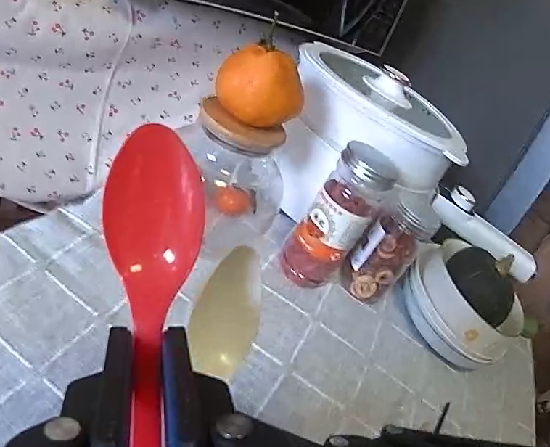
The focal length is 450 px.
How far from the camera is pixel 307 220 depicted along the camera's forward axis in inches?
17.13

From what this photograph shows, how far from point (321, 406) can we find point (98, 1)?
495 millimetres

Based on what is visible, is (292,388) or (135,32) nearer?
(292,388)

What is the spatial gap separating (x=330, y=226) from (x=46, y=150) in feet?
1.200

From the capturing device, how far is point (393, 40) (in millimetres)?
865

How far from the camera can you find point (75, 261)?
13.36 inches

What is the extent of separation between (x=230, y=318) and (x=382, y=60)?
0.867 meters

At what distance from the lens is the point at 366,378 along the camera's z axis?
40.1 cm

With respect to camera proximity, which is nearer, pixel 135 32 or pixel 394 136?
pixel 394 136

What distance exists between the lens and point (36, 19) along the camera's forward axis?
16.30 inches

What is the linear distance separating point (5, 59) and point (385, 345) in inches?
20.91

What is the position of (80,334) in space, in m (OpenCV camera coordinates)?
(-0.137, 0.081, 0.292)

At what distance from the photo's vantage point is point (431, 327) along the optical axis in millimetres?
467

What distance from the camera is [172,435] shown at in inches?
2.90

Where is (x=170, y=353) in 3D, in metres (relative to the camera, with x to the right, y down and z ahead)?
(-0.023, 0.031, 0.100)

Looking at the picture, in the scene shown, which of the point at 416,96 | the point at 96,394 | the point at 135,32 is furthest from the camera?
the point at 416,96

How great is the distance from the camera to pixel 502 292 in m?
0.450

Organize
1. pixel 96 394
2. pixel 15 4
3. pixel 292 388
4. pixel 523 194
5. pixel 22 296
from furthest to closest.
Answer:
pixel 523 194, pixel 15 4, pixel 292 388, pixel 22 296, pixel 96 394

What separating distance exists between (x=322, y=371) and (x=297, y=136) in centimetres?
24.6

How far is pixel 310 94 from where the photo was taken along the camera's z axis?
1.525ft

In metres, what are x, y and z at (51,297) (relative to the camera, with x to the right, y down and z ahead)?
(-0.166, 0.057, 0.302)

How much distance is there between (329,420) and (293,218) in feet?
0.782
